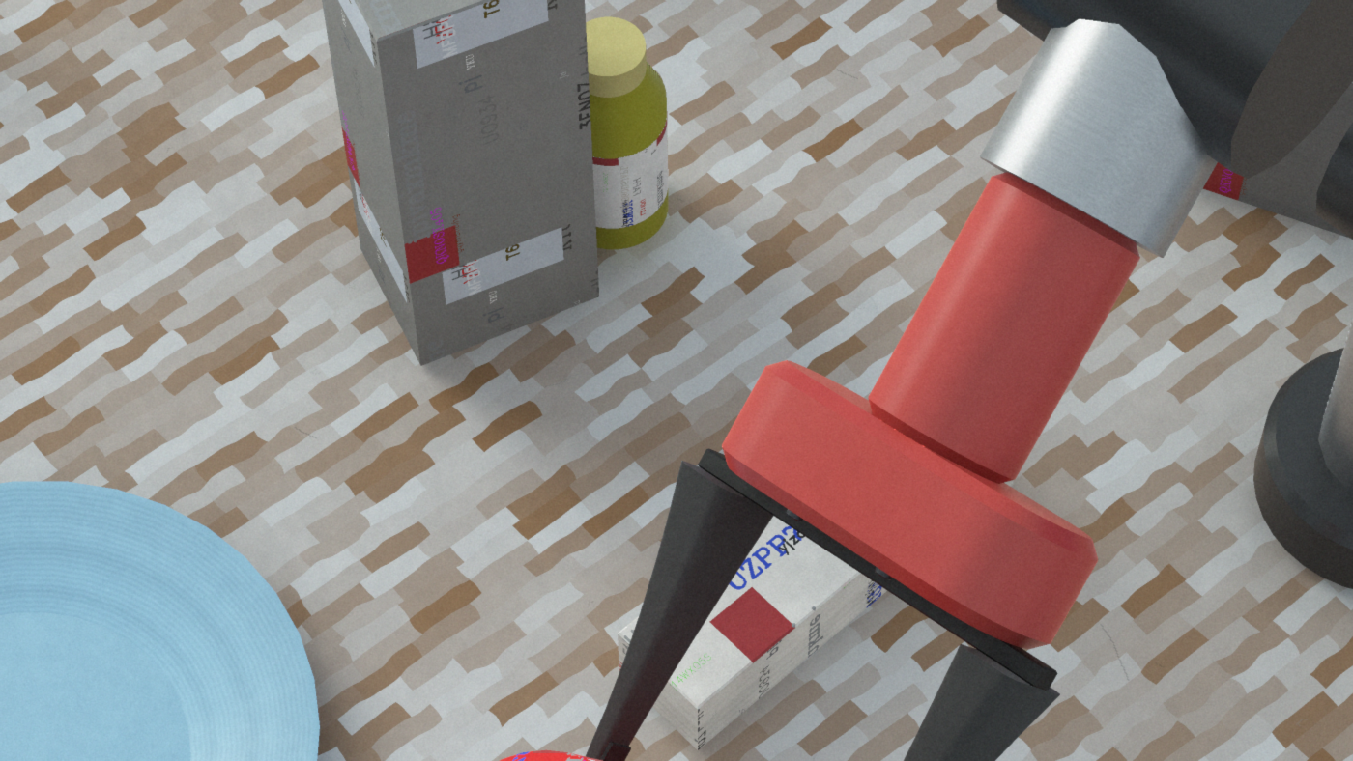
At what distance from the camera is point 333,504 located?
1.242 metres

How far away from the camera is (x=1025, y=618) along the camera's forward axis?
82.7 cm

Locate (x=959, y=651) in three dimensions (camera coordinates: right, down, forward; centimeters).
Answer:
(7.4, 7.1, 82.8)

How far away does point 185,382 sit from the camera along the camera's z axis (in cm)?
127.4

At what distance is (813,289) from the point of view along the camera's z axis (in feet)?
4.254

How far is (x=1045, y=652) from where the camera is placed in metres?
1.203

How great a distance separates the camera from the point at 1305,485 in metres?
1.202

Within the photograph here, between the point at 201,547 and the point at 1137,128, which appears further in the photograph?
the point at 201,547

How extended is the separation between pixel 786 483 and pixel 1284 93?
0.169m

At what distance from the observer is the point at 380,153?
1181 millimetres

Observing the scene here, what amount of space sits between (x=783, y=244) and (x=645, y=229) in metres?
0.058

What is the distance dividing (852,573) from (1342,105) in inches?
10.79

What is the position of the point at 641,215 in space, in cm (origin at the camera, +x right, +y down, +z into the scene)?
(-1.4, -6.7, 129.4)

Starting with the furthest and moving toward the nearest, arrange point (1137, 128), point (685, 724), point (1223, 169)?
point (1223, 169), point (685, 724), point (1137, 128)

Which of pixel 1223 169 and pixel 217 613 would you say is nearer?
pixel 217 613

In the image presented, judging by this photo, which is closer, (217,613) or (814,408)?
(814,408)

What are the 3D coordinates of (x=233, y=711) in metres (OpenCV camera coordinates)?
(-0.165, 0.124, 1.180)

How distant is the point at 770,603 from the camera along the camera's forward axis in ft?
3.858

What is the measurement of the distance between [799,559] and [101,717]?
0.268 m

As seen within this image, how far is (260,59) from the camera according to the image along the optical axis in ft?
4.481

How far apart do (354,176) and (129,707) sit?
22.9 cm

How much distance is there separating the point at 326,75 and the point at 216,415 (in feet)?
0.581

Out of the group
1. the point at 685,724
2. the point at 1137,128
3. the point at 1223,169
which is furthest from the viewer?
the point at 1223,169
